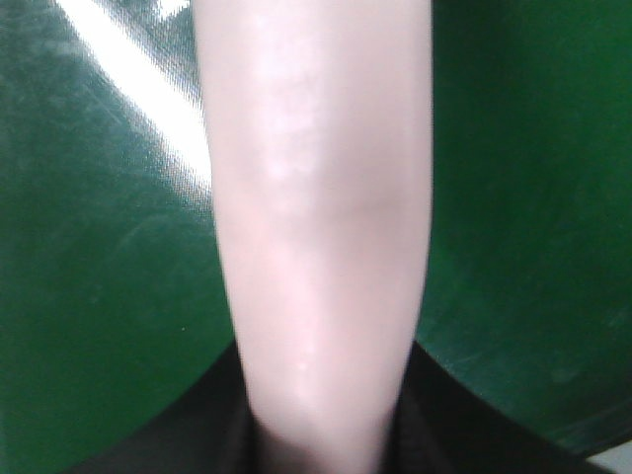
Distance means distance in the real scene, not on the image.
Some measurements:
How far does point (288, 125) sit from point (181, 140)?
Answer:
16.1cm
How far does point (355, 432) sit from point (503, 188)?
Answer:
17.3cm
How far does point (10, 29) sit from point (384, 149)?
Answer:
22.1cm
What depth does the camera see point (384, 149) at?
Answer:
7.6cm
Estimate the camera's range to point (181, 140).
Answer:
22.2cm
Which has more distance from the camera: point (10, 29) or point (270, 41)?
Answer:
point (10, 29)
